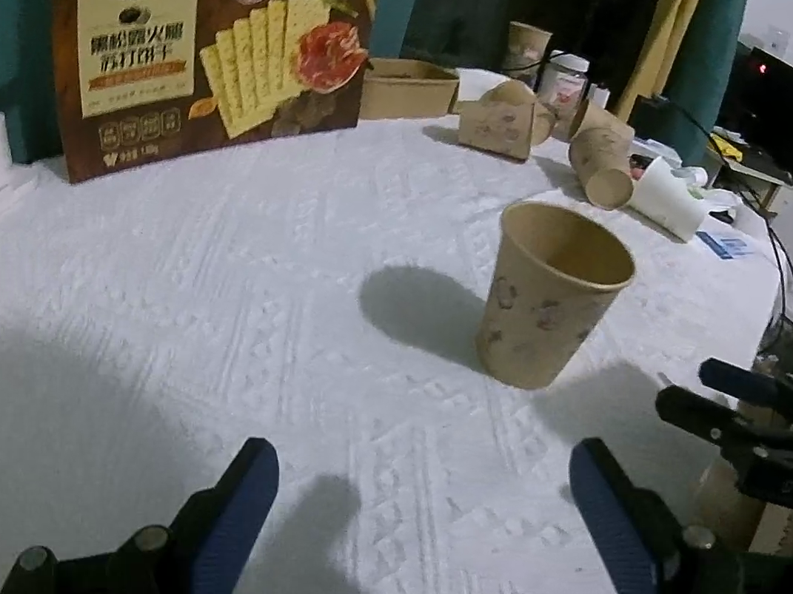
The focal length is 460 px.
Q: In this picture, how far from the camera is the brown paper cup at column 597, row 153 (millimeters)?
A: 445
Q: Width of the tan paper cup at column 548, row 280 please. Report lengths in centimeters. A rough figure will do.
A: 6
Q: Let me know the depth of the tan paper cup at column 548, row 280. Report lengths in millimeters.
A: 198
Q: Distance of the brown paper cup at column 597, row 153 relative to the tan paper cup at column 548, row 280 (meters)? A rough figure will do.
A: 0.33
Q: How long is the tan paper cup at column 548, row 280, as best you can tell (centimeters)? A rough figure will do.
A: 10
